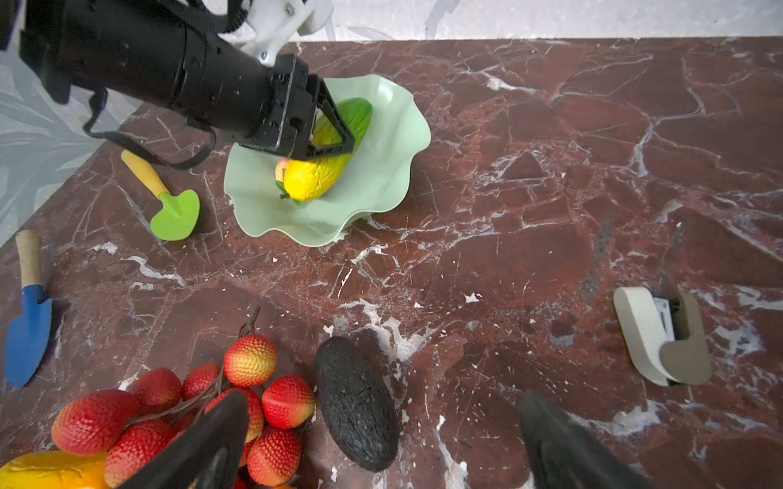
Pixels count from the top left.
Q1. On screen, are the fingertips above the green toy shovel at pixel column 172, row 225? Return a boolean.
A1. False.

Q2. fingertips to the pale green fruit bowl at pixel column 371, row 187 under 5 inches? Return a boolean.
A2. False

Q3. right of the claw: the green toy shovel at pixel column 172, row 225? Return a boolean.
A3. False

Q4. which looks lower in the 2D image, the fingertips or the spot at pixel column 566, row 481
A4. In the 2D image, the spot at pixel column 566, row 481 appears lower than the fingertips.

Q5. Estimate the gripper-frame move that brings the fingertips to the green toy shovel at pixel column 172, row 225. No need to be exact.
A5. You'd move 11 inches to the left, 2 inches down and 11 inches forward.

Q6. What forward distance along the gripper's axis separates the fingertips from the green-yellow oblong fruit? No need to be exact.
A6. About 9 inches, forward only.

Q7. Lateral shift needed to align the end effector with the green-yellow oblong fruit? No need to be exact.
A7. Maybe 3 inches to the left.

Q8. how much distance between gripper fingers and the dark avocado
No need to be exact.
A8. Estimated at 4 inches.

